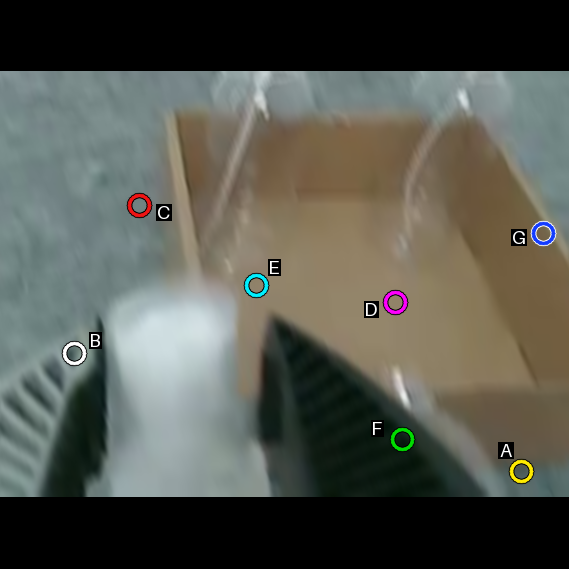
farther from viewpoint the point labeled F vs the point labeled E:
The point labeled E.
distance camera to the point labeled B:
0.121 m.
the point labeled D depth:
0.425 m.
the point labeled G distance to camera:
0.403 m.
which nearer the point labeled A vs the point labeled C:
The point labeled A.
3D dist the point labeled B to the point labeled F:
0.048 m.
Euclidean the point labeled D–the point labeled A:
0.098 m.
